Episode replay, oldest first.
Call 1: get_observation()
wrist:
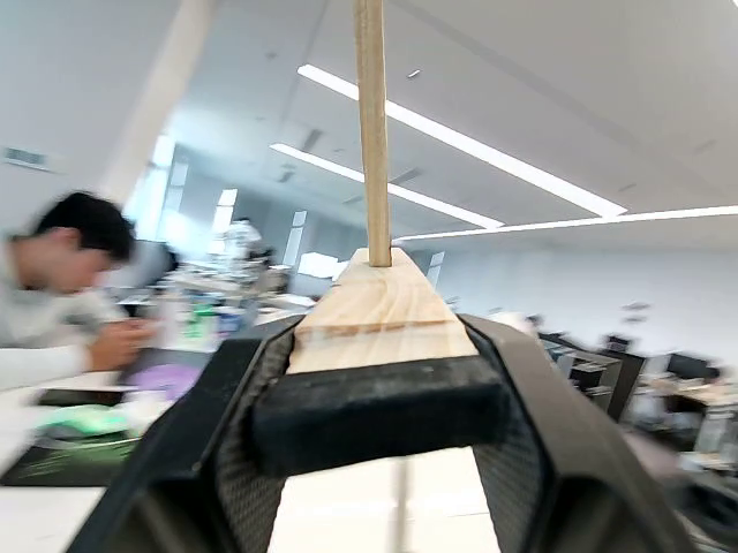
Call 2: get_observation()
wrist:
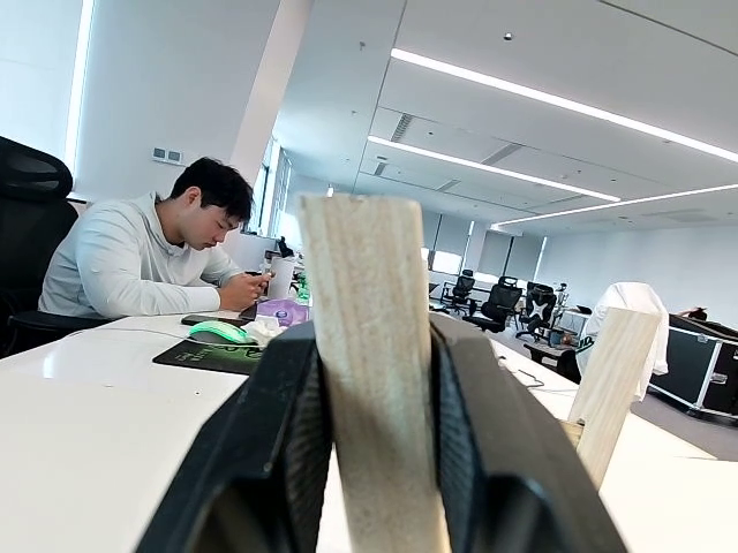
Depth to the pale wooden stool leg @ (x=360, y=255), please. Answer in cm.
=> About 6.9 cm
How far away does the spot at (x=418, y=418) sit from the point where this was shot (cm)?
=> About 7.4 cm
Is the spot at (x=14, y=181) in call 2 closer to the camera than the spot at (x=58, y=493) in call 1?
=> No
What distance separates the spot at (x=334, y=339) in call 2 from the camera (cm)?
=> About 7.2 cm
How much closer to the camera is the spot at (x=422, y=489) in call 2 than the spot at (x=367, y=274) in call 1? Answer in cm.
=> 3.2 cm
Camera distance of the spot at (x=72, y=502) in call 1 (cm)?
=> About 45.5 cm
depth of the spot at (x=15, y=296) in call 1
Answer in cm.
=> About 85.3 cm
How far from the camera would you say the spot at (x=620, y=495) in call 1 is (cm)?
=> About 4.5 cm
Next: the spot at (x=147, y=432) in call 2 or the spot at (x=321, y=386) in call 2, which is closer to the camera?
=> The spot at (x=321, y=386) in call 2
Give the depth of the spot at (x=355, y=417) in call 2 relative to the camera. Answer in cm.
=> About 7.5 cm
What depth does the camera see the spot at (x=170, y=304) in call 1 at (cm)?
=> About 115.1 cm
